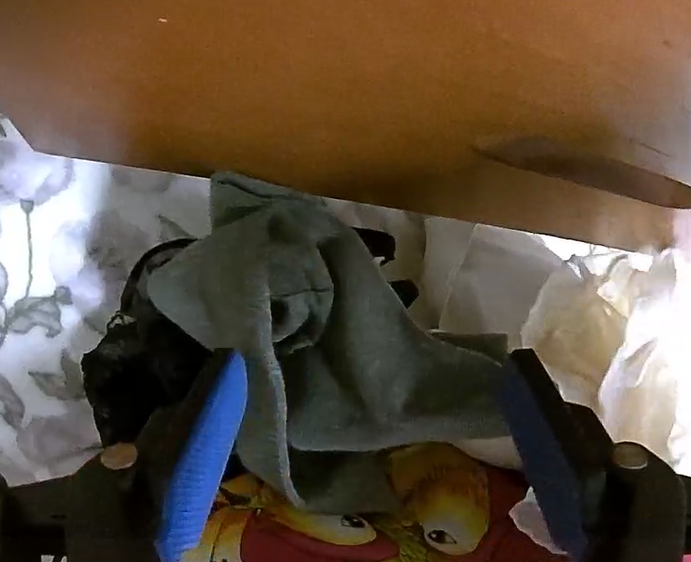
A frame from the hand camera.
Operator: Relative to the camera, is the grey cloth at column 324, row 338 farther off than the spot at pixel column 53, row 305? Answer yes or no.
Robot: No.
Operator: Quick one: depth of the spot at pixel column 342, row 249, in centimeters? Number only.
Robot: 18.1
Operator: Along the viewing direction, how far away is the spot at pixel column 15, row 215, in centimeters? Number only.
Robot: 25.4
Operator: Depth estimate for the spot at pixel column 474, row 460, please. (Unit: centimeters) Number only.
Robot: 24.4
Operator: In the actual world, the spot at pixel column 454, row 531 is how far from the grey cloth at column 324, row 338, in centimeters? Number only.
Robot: 11.9
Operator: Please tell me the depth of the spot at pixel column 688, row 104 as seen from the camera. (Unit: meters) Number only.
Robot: 0.090
